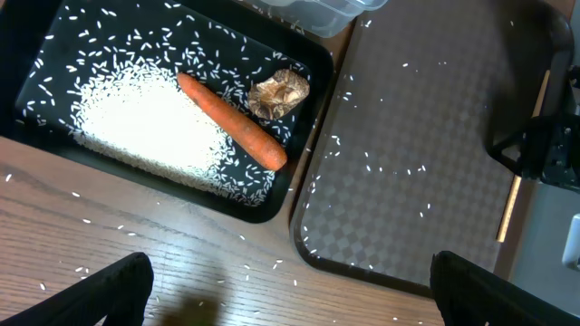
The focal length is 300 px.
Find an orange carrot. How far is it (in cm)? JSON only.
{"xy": [256, 141], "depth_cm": 28.9}
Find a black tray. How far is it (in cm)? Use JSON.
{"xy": [29, 17], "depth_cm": 25.4}
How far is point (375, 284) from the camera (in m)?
0.341
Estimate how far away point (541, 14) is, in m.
0.391
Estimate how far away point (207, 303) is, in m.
0.309
